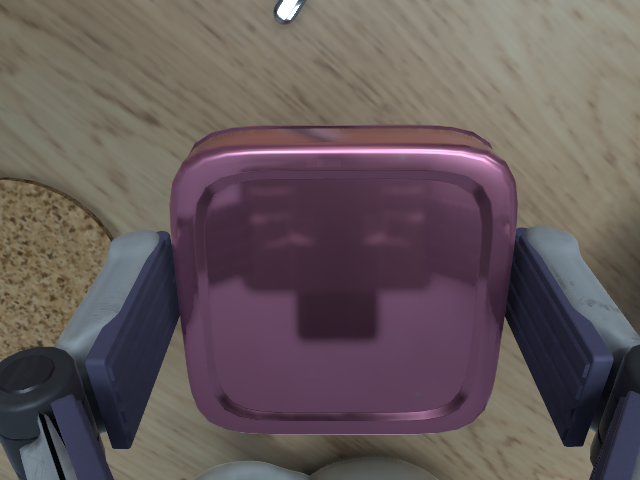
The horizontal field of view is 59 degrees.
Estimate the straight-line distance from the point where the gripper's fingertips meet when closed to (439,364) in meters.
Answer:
0.03

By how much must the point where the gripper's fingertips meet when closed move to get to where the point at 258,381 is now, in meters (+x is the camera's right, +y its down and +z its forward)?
(-0.020, 0.025, 0.004)

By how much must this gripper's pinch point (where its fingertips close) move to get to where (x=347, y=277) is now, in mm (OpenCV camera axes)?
(1, -2, -8)

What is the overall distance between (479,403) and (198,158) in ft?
0.29

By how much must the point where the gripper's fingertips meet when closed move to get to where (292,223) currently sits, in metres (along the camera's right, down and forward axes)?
(-0.011, -0.014, -0.012)

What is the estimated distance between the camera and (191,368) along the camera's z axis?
0.14m

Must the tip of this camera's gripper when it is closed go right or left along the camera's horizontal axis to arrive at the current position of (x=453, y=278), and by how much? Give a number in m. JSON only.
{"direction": "right", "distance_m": 0.025}

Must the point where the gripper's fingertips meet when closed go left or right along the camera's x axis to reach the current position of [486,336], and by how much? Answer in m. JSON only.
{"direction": "right", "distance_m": 0.034}

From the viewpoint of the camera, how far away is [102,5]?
0.23 meters

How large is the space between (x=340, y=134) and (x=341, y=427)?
0.242ft

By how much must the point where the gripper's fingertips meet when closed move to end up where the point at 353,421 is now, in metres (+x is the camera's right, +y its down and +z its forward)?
(0.003, 0.036, 0.007)

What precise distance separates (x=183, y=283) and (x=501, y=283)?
7.2 cm

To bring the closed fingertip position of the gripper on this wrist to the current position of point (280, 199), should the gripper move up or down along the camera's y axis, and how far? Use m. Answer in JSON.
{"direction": "up", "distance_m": 0.019}

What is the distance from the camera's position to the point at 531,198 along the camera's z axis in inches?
10.29

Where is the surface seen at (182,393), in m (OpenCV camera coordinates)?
(-0.074, 0.083, 0.304)

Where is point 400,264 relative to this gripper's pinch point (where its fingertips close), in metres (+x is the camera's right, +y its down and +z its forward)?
(0.013, -0.005, -0.009)

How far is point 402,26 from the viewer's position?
0.23m

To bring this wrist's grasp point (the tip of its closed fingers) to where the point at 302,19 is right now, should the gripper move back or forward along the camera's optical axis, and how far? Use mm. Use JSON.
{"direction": "forward", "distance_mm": 97}

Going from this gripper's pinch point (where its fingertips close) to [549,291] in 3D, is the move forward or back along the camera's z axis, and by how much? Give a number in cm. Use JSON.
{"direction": "back", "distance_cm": 2.1}

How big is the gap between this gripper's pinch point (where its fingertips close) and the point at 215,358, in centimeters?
3.6
